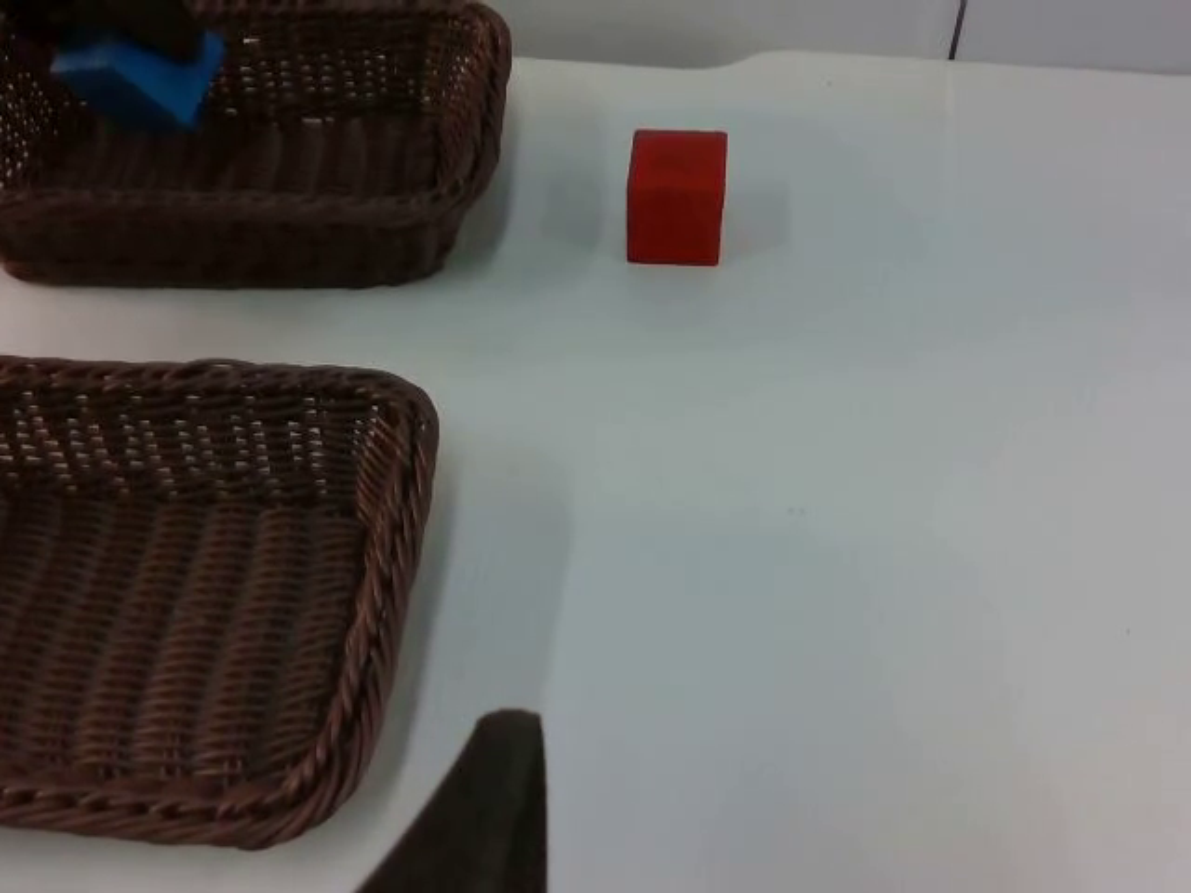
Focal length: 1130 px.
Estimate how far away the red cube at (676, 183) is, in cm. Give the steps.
Physical span ≈ 6.5 cm
Opposite edges: (673, 263), (679, 132)
Span in the image = sqrt((679 - 673)^2 + (263 - 132)^2) = 131 px
Depth = focal length * physical span / span in the image = 1130 * 6.5 / 131 = 56.1 cm
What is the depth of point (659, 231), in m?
0.582
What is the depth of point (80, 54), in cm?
52.6
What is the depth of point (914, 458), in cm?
50.8
